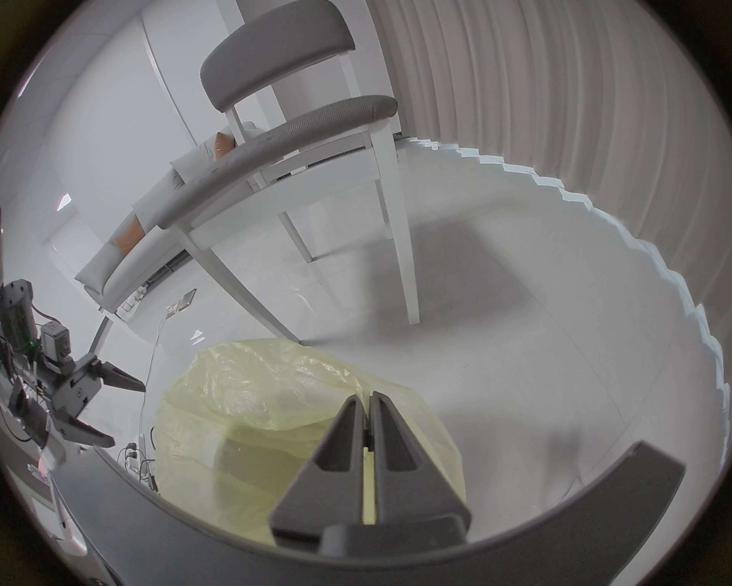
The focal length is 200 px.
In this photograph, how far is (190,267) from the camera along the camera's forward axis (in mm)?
1238

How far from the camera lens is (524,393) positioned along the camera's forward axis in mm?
301

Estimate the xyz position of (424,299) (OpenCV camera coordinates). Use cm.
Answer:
(15.5, 1.5, 51.1)

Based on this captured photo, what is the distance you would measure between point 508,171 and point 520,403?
1.234 m

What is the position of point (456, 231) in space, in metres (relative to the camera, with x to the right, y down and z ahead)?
(0.322, -0.223, 0.653)

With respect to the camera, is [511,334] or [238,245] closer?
[511,334]

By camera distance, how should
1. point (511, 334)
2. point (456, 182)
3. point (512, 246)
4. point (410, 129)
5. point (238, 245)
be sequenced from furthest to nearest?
point (410, 129) → point (238, 245) → point (456, 182) → point (512, 246) → point (511, 334)

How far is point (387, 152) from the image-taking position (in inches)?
7.81

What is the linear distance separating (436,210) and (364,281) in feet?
1.505

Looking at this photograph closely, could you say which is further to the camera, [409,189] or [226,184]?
[409,189]

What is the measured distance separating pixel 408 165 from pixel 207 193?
1398mm

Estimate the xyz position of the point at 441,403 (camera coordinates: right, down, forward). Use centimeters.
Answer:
(15.0, 21.8, 34.7)

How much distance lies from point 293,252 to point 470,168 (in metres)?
1.128

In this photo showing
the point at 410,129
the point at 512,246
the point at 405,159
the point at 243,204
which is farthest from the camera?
the point at 410,129

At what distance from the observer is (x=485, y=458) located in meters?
0.257

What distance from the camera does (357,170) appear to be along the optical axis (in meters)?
0.214

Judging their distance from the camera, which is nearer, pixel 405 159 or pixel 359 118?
pixel 359 118

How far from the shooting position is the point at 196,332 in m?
0.710

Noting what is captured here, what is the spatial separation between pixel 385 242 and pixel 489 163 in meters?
1.018

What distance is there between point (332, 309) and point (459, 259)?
16.31 inches

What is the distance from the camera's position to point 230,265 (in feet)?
3.259

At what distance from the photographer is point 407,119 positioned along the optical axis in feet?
5.187

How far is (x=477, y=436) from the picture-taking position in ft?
0.939
